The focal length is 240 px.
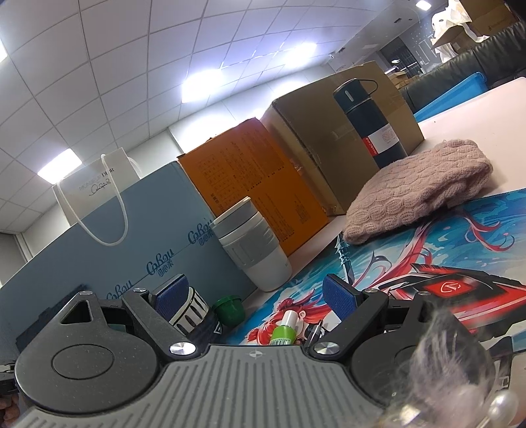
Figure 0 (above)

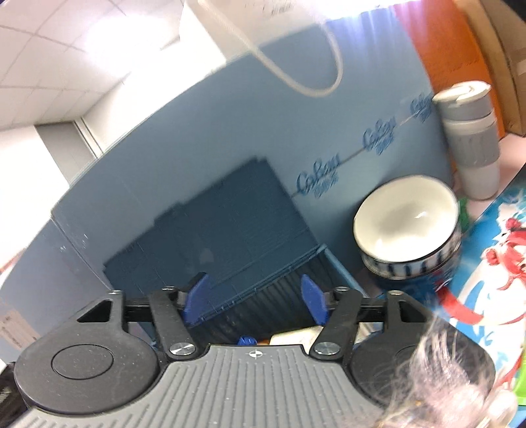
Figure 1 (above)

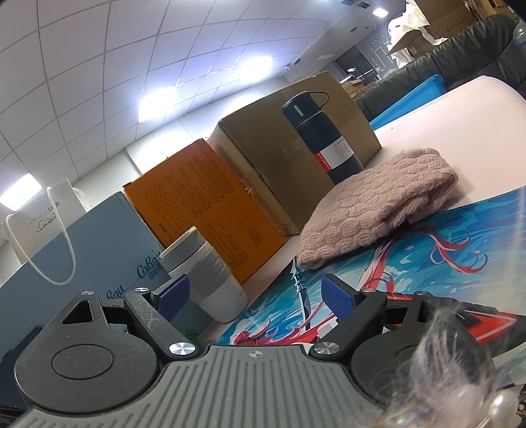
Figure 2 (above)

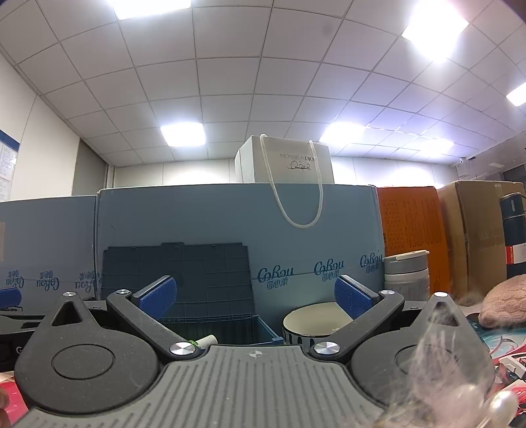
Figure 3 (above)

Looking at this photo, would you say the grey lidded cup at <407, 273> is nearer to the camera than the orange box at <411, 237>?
Yes
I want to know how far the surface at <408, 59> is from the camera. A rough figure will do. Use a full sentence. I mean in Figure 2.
The surface at <408, 59> is at a depth of 1.2 metres.
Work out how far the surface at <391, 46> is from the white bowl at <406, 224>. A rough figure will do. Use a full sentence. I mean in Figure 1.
From the surface at <391, 46> to the white bowl at <406, 224> it is 0.2 metres.
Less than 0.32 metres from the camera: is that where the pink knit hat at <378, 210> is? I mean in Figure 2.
Yes
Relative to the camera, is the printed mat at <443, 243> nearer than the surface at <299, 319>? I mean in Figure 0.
Yes
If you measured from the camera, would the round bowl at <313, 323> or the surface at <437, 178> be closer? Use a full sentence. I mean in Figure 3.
Looking at the round bowl at <313, 323> and the surface at <437, 178>, the camera sits closer to the round bowl at <313, 323>.
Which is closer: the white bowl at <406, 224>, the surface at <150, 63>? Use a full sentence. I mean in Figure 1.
Of the surface at <150, 63> and the white bowl at <406, 224>, the one nearer the lens is the white bowl at <406, 224>.
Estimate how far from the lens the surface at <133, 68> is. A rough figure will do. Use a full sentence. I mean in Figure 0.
The z-distance from the camera to the surface at <133, 68> is 2.0 metres.
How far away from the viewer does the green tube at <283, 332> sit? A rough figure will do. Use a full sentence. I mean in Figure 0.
The depth of the green tube at <283, 332> is 0.2 metres.
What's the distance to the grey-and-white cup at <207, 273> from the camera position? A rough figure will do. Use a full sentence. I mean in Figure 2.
The range from the camera to the grey-and-white cup at <207, 273> is 0.3 metres.
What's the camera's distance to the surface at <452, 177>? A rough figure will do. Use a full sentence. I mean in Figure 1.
The surface at <452, 177> has a depth from the camera of 0.3 metres.
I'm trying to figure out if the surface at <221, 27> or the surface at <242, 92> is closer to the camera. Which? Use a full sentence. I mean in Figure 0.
Of the surface at <221, 27> and the surface at <242, 92>, the lower depth value goes to the surface at <221, 27>.
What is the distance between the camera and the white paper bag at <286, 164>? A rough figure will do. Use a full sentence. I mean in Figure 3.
The white paper bag at <286, 164> lies at roughly 0.4 metres from the camera.
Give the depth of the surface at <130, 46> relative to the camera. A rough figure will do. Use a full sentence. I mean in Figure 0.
Judging by eye, the surface at <130, 46> is 1.6 metres from the camera.
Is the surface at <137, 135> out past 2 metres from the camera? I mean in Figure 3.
Yes
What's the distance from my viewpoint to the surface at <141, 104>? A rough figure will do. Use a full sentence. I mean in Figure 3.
Seen from the camera, the surface at <141, 104> lies at a depth of 2.4 metres.
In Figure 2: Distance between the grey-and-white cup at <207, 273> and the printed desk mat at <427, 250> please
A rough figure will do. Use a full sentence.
The distance from the grey-and-white cup at <207, 273> to the printed desk mat at <427, 250> is 0.3 metres.
